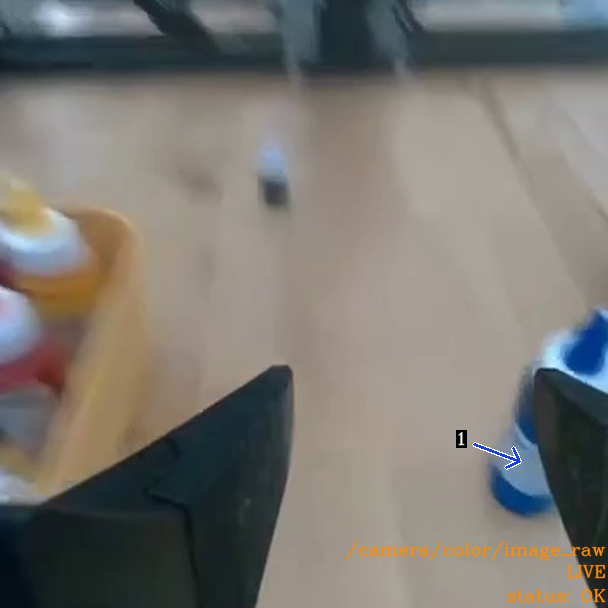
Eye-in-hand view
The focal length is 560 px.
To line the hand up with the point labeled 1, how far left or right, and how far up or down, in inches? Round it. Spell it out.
right two inches, then down three inches
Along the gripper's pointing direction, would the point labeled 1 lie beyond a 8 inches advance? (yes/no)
no
